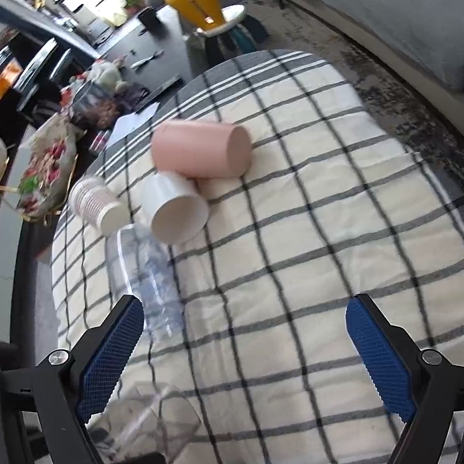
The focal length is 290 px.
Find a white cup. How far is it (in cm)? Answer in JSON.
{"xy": [174, 207], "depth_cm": 29.5}
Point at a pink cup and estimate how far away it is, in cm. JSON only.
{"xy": [192, 148], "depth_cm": 30.8}
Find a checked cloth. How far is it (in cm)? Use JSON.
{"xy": [335, 212], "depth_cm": 26.8}
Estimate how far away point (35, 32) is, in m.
2.063
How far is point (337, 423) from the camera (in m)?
0.188
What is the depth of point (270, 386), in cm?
22.8
